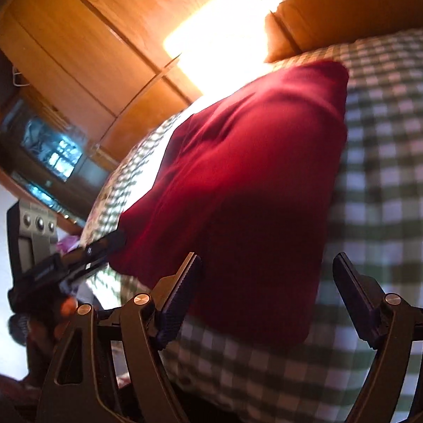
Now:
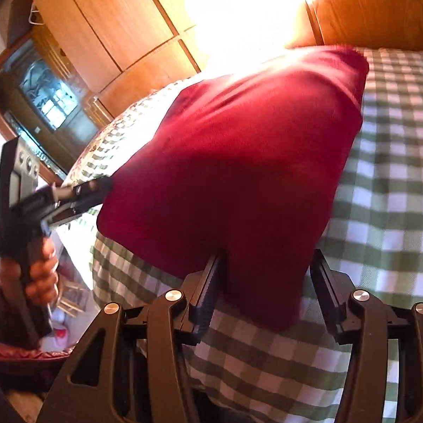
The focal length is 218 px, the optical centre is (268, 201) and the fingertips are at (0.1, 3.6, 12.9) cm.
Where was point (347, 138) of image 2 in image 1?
[334, 154]
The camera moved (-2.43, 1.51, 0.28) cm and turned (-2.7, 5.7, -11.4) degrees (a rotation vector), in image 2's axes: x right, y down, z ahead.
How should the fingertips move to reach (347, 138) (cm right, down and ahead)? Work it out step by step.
In image 1: (334, 154)
Lens distortion: too large to triangulate
Depth ≈ 14.4 cm
Right of the camera ≈ 5.7 cm
Down from the camera ≈ -4.6 cm
Offset = (right, down, depth) − fingertips = (5.7, -4.6, 14.4) − (0.1, 3.6, 12.9) = (5.6, -8.2, 1.5) cm
Between the fingers? no
